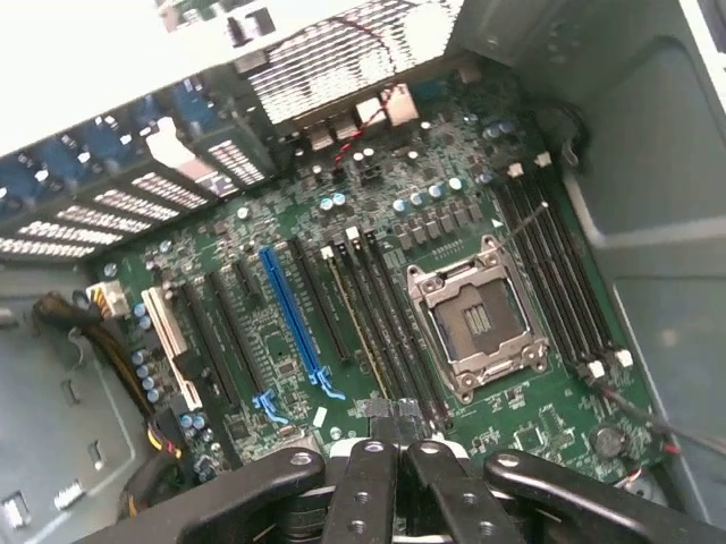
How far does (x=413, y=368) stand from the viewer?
12.05 inches

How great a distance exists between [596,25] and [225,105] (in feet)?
0.608

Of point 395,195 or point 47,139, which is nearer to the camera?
point 47,139

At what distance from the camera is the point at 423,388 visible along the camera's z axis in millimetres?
308

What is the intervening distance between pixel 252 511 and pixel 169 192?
20.7 centimetres

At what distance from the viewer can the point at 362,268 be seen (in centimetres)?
30.6

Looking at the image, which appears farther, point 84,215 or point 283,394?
point 283,394

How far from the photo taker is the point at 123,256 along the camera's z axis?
0.309m

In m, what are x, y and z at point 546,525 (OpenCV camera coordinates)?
(0.039, 0.052, 0.093)

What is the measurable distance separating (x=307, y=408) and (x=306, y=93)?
0.203m

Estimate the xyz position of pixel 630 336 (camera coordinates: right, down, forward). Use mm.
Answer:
(184, 40, 304)

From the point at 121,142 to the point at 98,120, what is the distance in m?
0.013

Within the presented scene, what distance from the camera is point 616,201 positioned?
270mm

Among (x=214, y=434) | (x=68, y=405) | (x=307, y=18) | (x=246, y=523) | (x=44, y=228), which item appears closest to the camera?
(x=246, y=523)

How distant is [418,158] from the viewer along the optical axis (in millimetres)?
309

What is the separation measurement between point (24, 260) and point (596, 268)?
36.4 centimetres

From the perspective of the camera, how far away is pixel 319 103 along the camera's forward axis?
0.884 ft

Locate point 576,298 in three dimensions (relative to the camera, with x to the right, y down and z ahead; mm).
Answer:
(148, 14, 307)

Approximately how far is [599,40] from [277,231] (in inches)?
8.55

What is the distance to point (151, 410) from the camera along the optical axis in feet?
1.001

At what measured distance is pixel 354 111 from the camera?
29.0cm

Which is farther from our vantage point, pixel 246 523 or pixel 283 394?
pixel 283 394

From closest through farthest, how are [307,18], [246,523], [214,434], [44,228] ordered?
[246,523] → [307,18] → [44,228] → [214,434]
